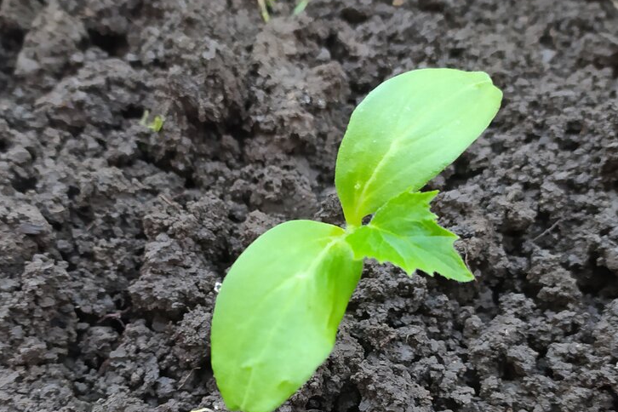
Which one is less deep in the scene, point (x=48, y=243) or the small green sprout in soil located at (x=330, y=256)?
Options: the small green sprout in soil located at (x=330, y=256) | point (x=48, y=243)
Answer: the small green sprout in soil located at (x=330, y=256)
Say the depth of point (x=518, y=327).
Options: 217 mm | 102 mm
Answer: 217 mm
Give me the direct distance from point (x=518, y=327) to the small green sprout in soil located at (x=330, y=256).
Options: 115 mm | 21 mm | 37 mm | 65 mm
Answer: 65 mm
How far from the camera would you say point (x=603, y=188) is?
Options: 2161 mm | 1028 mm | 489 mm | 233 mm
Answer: 233 mm
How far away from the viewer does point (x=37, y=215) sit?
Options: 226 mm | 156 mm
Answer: 226 mm
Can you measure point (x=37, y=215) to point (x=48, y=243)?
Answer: 7 mm.
